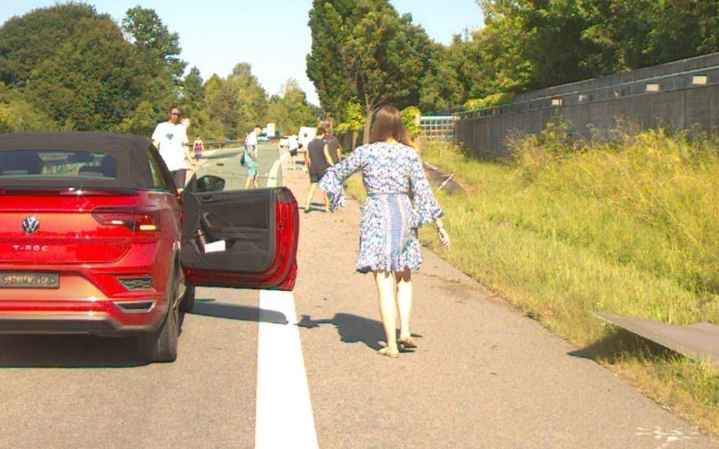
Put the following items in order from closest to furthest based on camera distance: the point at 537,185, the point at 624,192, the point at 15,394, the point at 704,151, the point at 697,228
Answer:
the point at 15,394 → the point at 697,228 → the point at 704,151 → the point at 624,192 → the point at 537,185

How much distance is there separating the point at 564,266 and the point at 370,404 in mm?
6469

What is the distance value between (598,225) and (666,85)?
548 centimetres

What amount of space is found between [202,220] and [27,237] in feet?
8.94

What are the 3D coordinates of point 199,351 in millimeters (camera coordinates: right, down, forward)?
(-1144, 868, 9373)

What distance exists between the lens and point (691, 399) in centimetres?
793

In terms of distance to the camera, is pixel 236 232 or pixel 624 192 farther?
pixel 624 192

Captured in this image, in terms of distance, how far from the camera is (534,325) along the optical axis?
430 inches

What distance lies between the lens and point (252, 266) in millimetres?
10469

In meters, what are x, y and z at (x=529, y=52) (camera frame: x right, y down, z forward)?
(4.81, -4.64, 36.79)

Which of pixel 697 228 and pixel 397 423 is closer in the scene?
pixel 397 423

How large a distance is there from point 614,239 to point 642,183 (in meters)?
2.60

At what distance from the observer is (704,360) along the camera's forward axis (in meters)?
8.65

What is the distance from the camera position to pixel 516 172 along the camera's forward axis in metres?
32.6

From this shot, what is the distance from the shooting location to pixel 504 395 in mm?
7936

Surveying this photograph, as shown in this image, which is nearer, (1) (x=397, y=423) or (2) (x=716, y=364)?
(1) (x=397, y=423)

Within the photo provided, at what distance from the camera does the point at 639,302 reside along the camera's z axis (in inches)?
418

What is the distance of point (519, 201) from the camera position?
26.5 m

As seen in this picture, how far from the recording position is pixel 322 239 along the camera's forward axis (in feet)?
64.7

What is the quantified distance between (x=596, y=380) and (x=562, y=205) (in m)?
15.2

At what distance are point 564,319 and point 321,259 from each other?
229 inches

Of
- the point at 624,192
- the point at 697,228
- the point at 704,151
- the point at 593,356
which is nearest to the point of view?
the point at 593,356

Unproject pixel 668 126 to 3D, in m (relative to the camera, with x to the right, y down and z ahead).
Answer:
(5.36, -1.63, 22.78)
